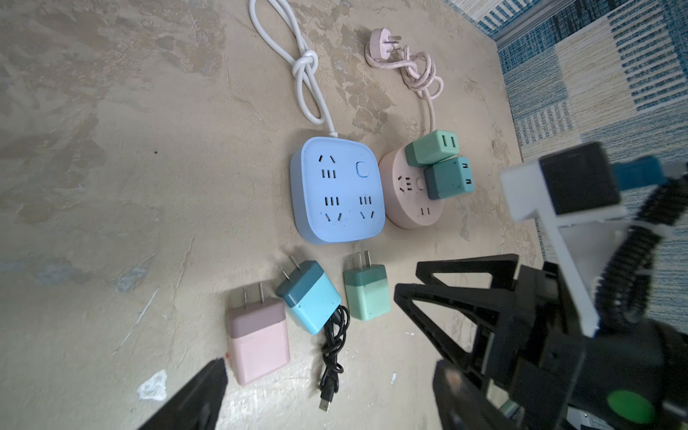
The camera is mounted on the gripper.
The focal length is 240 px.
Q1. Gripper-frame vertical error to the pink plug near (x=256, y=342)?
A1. Down: 73mm

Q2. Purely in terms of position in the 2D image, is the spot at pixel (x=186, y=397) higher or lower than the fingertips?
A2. Lower

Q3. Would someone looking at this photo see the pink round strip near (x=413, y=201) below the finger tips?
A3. No

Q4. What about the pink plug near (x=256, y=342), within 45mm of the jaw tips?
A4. No

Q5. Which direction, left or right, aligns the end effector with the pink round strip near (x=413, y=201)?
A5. Right

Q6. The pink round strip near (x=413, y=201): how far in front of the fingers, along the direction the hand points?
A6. ~203mm

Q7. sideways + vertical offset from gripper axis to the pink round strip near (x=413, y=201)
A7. Right: 104mm, down: 37mm

